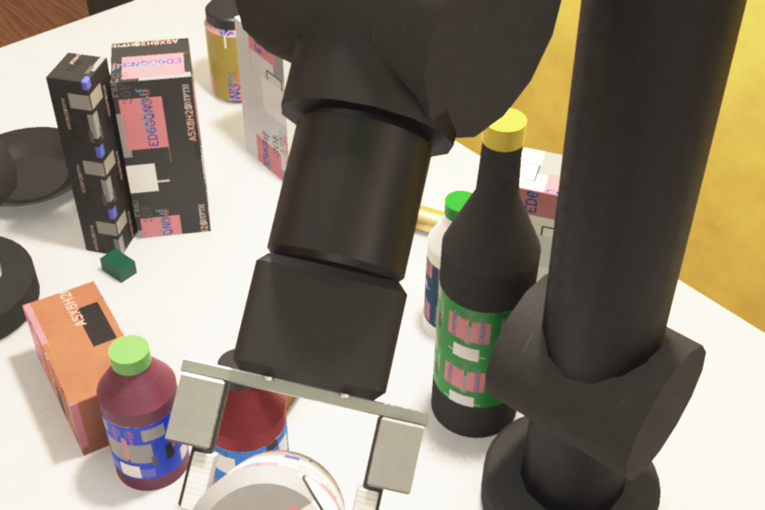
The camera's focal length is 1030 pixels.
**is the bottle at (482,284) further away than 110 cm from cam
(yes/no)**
no

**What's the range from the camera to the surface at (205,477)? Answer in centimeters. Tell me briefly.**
Estimated at 43.9 cm.

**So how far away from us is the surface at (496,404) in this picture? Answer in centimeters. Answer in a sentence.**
The surface at (496,404) sits about 85.6 cm away.

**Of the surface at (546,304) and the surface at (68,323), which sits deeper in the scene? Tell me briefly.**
The surface at (68,323), I'd say.

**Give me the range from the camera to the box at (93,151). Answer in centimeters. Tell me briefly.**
Depth: 96.5 cm.

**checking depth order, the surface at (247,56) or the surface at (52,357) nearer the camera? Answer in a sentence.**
The surface at (52,357) is in front.

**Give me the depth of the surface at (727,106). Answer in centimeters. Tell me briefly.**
Estimated at 117.6 cm.

